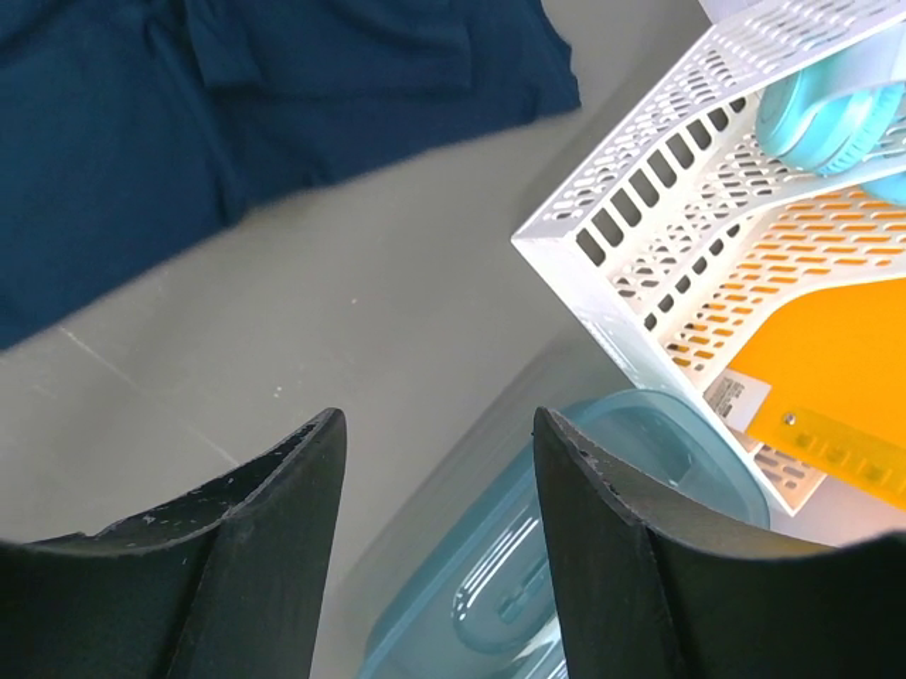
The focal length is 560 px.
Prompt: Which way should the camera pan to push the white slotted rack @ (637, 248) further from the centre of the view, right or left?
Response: left

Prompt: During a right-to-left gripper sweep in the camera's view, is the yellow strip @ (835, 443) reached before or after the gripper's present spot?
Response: before

